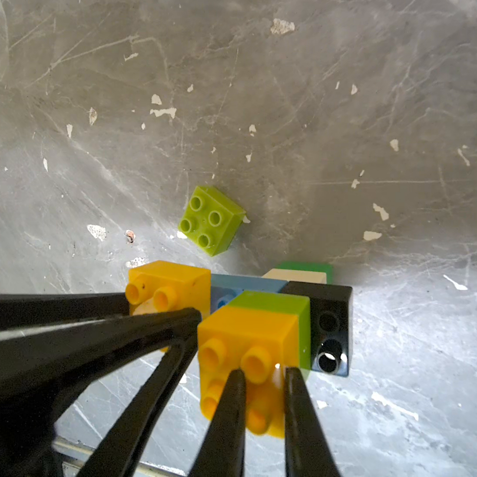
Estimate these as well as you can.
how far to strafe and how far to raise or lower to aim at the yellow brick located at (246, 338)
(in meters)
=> 0.005 m left, 0.017 m up
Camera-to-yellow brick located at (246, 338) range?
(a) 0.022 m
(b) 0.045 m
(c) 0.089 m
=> c
